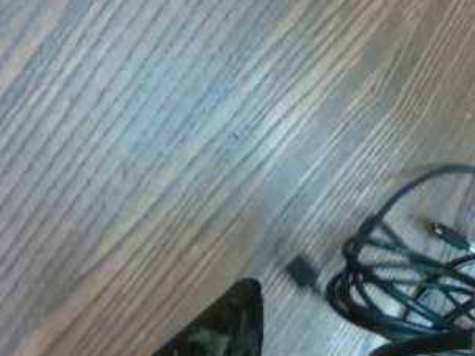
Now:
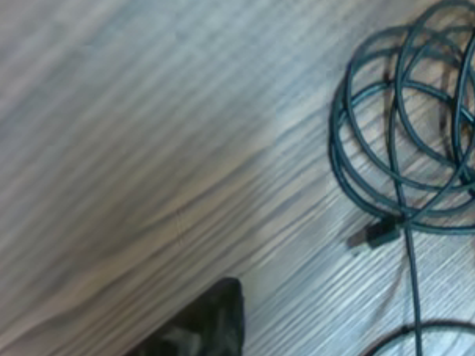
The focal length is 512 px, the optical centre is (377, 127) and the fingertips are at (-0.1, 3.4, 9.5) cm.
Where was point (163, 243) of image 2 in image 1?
[102, 286]
